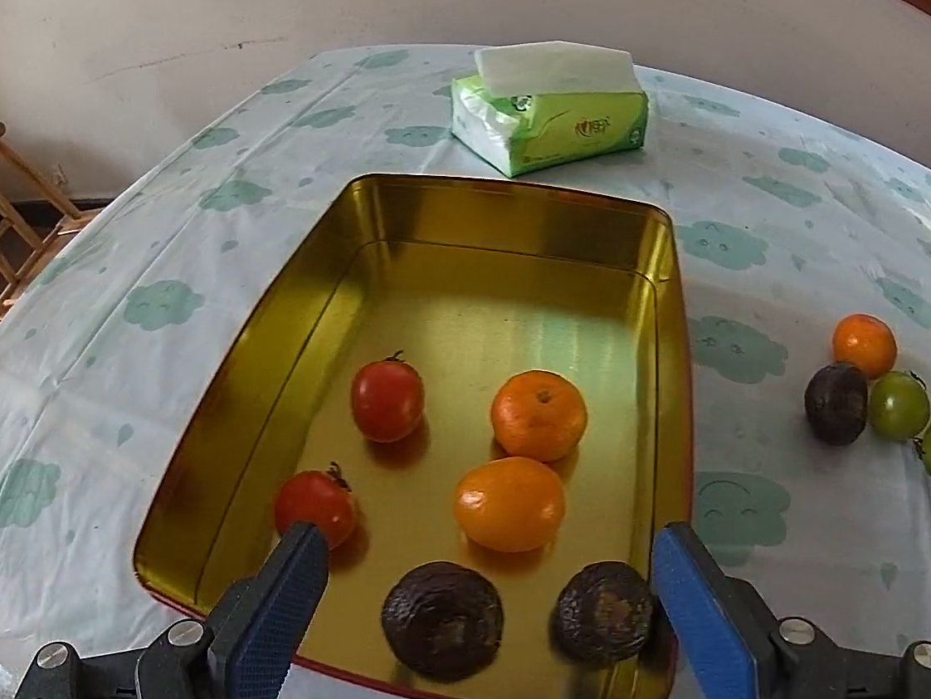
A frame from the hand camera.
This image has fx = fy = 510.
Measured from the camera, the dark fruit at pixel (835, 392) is 8.0 inches away.
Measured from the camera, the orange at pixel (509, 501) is 6.8 inches away.
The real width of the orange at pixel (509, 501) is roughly 1.5 inches.
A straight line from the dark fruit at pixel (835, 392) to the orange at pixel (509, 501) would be 6.5 inches long.
